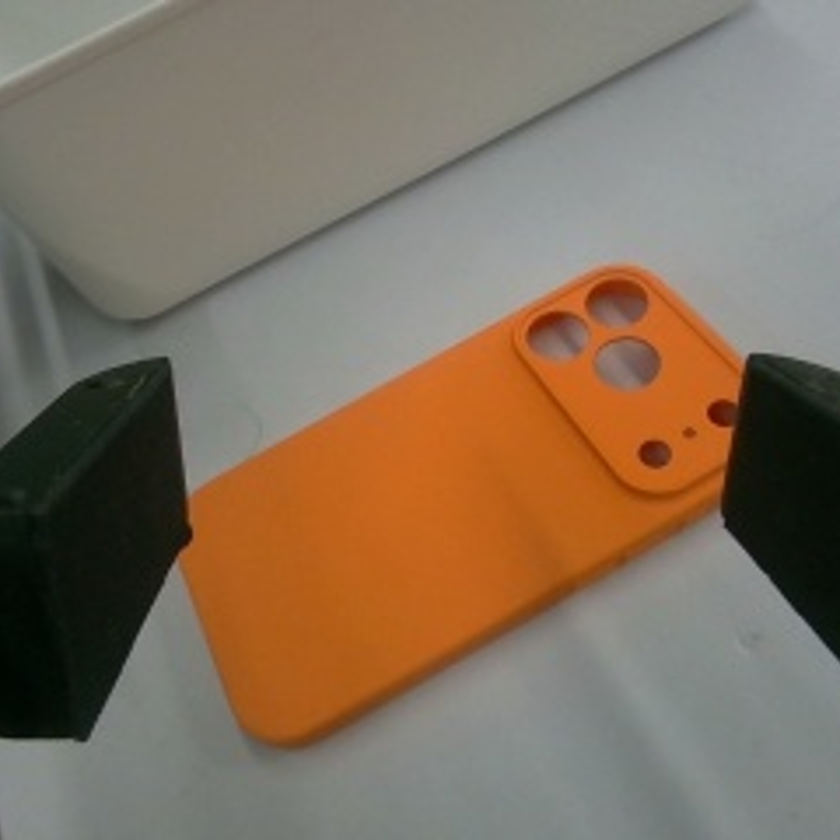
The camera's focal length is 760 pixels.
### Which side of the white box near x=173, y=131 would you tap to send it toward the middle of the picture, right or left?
Left.

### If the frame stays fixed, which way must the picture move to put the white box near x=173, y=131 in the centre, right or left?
Right.

